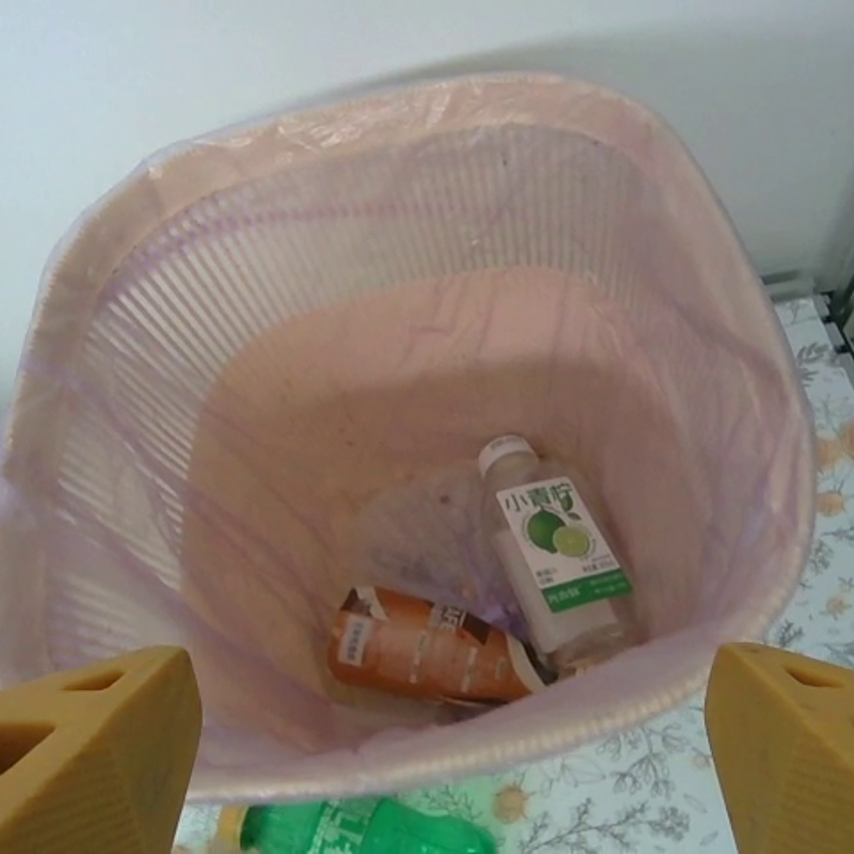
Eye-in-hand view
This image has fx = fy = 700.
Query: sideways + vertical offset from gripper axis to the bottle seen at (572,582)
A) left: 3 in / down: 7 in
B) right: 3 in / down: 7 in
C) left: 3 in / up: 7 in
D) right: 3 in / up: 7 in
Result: B)
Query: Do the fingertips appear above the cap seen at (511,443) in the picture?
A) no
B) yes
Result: A)
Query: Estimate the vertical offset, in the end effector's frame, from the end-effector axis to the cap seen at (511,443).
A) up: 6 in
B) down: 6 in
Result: B)
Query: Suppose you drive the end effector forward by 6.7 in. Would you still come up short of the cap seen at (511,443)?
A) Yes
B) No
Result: A)
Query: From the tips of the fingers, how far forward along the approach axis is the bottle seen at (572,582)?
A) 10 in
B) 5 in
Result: A)
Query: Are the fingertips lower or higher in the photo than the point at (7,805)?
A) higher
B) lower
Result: A)
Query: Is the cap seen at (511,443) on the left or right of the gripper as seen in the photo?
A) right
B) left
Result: A)
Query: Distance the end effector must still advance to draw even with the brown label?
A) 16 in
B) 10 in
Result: B)
